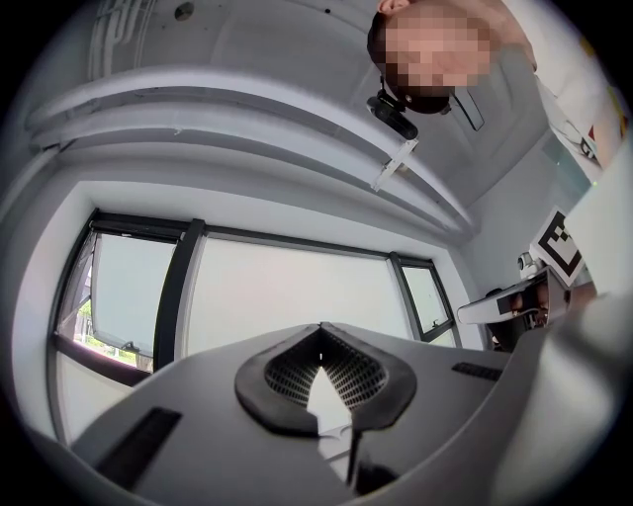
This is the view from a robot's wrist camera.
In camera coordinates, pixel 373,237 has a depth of 1161 mm.
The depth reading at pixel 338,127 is 1462 mm.
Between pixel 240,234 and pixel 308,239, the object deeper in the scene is pixel 308,239.
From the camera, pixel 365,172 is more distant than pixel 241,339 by 219 mm.
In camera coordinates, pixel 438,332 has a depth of 1206 mm.
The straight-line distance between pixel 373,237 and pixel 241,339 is 1130 mm.
